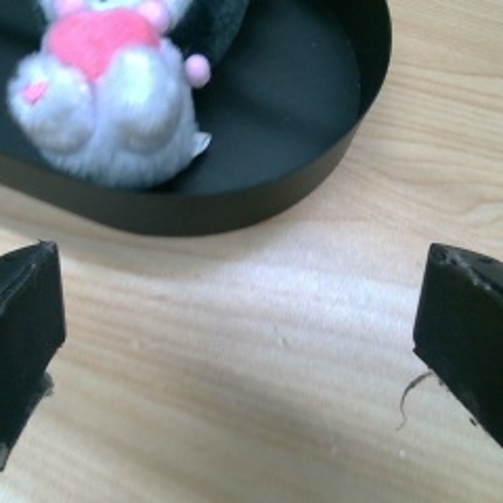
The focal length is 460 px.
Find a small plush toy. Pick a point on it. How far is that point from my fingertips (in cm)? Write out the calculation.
Where the fingertips would meet: at (238, 277), depth ≈ 11.2 cm
Small plush toy: at (99, 89), depth ≈ 12.5 cm
Forward = object depth - fingertip depth = 12.5 - 11.2 = 1.3 cm
Right of the fingertips ≈ -3.7 cm
Down from the fingertips ≈ -5.1 cm
Straight-line distance = sqrt(forward^2 + right^2 + down^2) = sqrt(1.3^2 + (-3.7)^2 + (-5.1)^2) = 6.4 cm
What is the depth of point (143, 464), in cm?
13.2
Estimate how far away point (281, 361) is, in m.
0.144
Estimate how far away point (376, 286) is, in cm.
15.5
